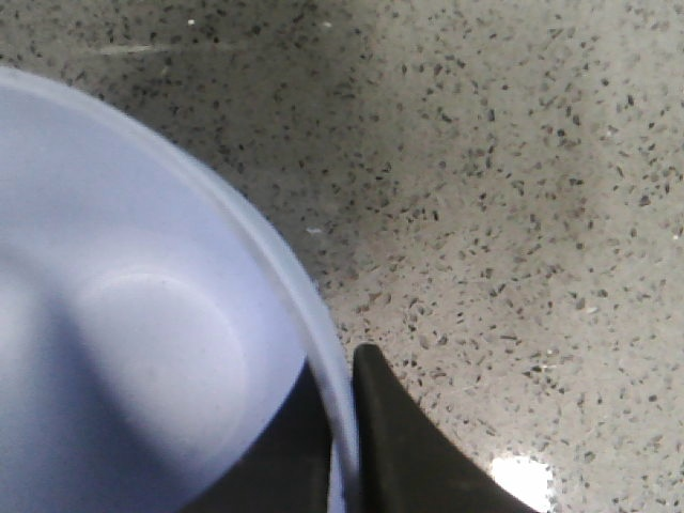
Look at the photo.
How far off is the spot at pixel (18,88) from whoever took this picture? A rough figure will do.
10 centimetres or so.
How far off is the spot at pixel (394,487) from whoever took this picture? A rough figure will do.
7 centimetres or so.
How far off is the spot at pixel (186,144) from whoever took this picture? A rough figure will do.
16 centimetres or so.
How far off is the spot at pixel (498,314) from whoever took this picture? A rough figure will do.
16 centimetres or so.
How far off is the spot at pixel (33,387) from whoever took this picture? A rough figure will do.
15 centimetres or so.
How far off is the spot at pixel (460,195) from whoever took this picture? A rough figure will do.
16 centimetres or so.
